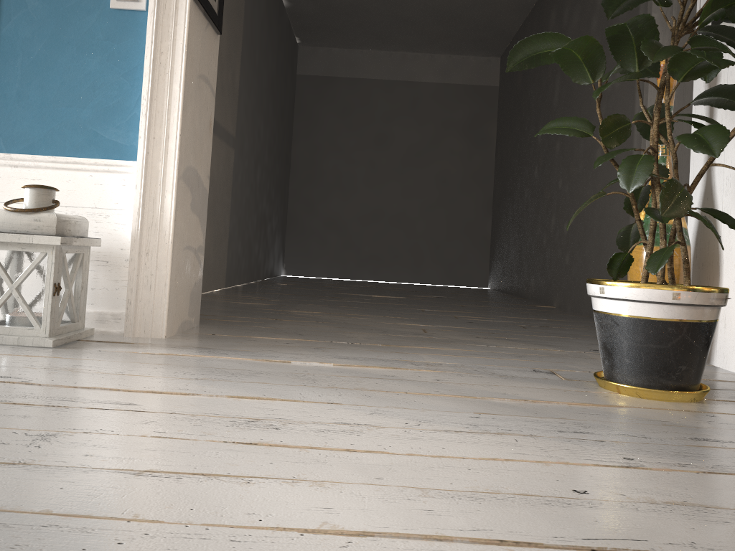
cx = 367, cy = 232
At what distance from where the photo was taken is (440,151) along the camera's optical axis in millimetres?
8224

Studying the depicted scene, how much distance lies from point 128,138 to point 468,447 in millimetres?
1639

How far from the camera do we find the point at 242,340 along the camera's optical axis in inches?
87.7

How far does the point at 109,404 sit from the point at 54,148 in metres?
1.28

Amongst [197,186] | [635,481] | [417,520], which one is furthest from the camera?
[197,186]

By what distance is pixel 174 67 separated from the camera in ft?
7.15

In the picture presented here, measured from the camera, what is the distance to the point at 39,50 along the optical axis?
2212 millimetres

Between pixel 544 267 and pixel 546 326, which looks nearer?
pixel 546 326

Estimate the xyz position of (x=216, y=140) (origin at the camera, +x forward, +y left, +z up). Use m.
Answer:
(4.38, 1.04, 0.63)

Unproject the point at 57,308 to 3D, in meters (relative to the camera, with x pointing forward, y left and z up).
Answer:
(1.89, 0.92, -0.23)

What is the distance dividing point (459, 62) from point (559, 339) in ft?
19.9

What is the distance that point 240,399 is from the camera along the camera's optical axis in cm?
136

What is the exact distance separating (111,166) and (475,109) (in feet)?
21.7

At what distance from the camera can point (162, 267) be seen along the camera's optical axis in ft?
7.07

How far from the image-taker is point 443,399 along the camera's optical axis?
4.84 ft

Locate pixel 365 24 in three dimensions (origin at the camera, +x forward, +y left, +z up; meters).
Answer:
(7.38, 0.02, 2.41)

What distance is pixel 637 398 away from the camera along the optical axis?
5.34 ft

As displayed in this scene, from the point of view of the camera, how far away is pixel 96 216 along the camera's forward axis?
2.19 m

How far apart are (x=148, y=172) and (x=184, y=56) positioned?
0.42m

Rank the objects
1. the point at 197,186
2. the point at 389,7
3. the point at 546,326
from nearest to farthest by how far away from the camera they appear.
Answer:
the point at 197,186 < the point at 546,326 < the point at 389,7

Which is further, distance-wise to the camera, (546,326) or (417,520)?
(546,326)

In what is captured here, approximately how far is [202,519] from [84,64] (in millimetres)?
1898

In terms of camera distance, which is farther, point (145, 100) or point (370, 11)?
point (370, 11)
